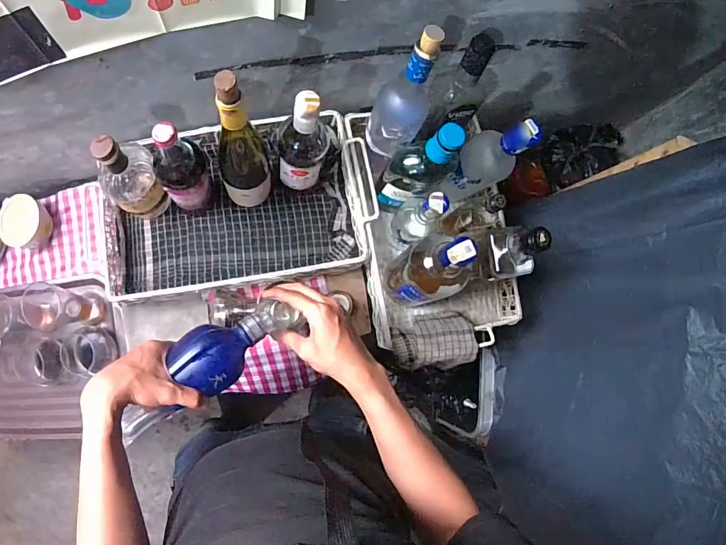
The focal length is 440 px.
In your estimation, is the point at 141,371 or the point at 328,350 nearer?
the point at 141,371

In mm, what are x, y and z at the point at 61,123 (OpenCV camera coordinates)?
(-437, -222, 505)

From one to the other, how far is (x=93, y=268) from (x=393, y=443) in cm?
60.8

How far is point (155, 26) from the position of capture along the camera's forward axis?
1.252 ft

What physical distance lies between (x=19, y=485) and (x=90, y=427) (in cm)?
147.4

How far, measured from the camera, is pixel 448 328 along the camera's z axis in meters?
0.674

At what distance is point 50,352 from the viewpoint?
62.7cm

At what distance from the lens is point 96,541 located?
0.320 meters

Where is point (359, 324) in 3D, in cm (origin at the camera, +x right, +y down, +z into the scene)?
(-0.4, 8.5, 71.8)

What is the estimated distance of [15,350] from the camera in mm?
630

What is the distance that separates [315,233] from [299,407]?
759 mm

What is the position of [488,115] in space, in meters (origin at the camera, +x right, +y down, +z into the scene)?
(0.277, -0.325, 0.863)

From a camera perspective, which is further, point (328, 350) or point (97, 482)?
point (328, 350)

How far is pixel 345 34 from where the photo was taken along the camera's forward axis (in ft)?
1.646

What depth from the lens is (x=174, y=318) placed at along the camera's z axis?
0.657 m

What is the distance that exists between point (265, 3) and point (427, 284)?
1.307ft

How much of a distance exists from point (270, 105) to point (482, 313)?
1.667 feet

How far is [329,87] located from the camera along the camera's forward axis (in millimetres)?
626

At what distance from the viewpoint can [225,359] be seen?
1.562ft

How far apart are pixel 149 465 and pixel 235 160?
4.004 feet
